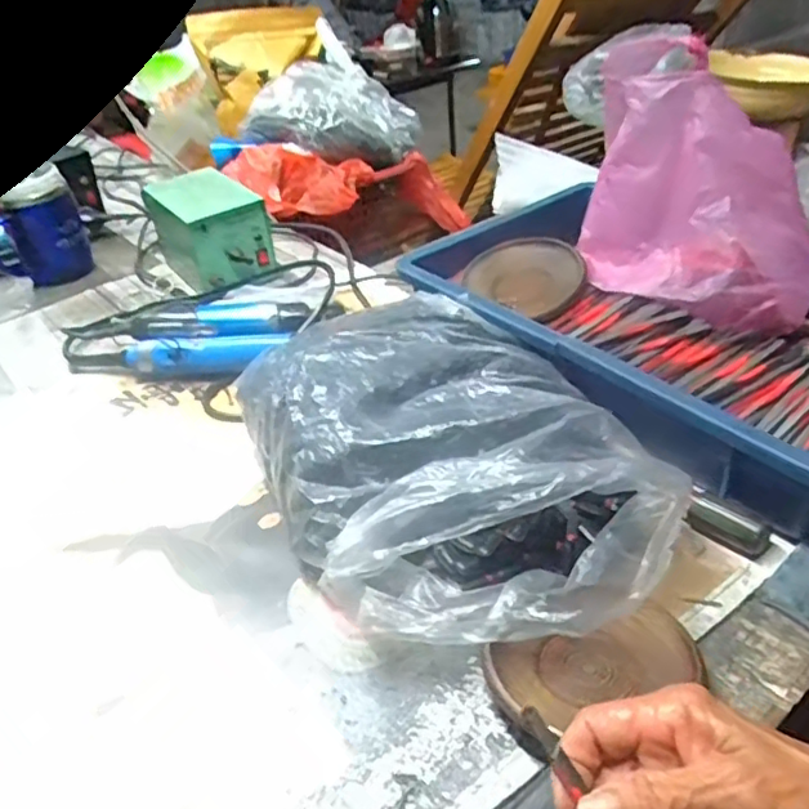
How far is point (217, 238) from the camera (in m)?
0.794
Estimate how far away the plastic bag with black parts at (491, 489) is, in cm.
50.9
